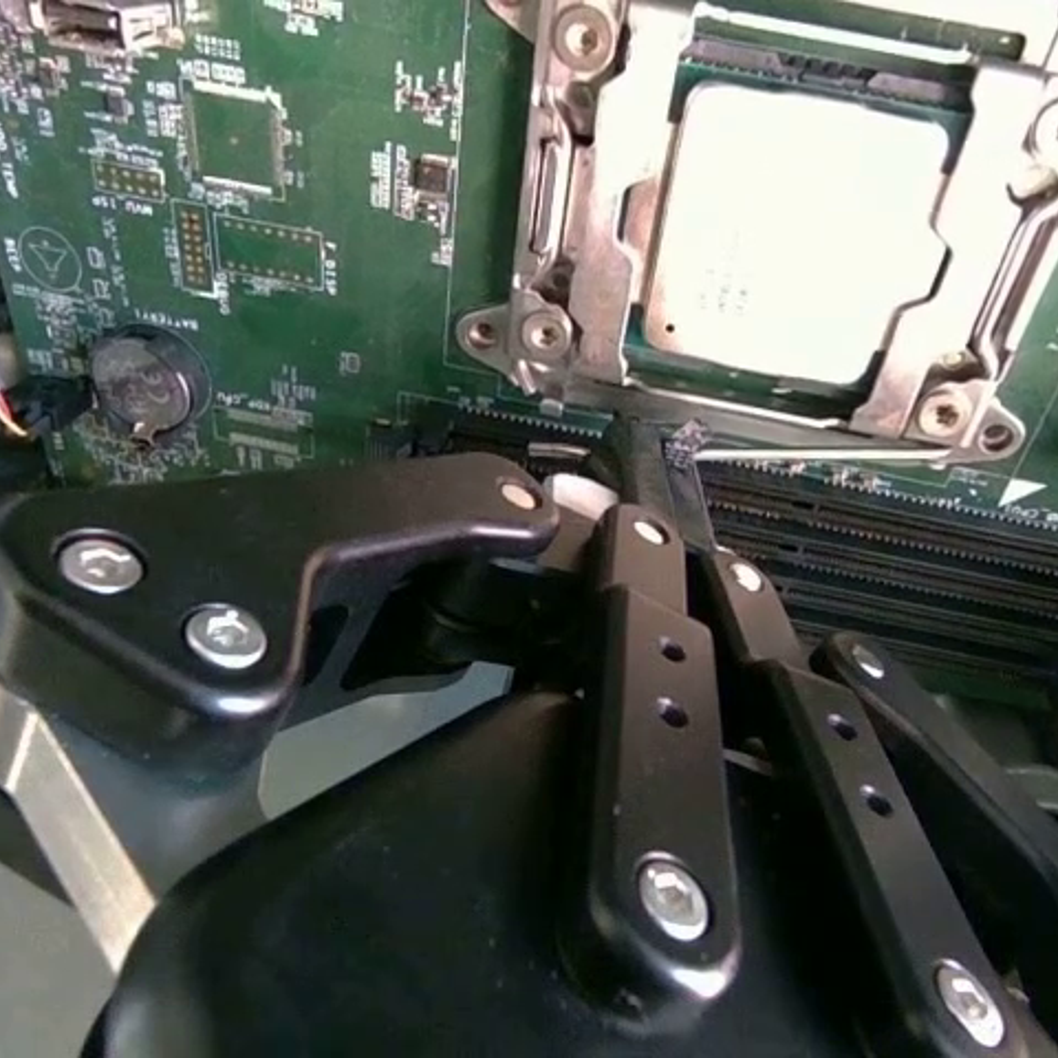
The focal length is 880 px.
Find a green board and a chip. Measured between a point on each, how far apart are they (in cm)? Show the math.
Green board: pixel (270, 289), depth ≈ 16.1 cm
Chip: pixel (801, 223), depth ≈ 13.3 cm
Offset across the image ≈ 9.1 cm
Depth offset = 16.1 - 13.3 = 2.8 cm
Total distance = sqrt(offset across the image^2 + depth offset^2) = sqrt(9.1^2 + 2.8^2) = 9.5 cm
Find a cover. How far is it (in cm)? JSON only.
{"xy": [574, 223], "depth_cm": 14.0}
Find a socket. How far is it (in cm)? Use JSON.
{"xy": [818, 49], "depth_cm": 12.4}
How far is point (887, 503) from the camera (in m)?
0.166
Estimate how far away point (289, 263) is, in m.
0.158
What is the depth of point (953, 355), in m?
0.147
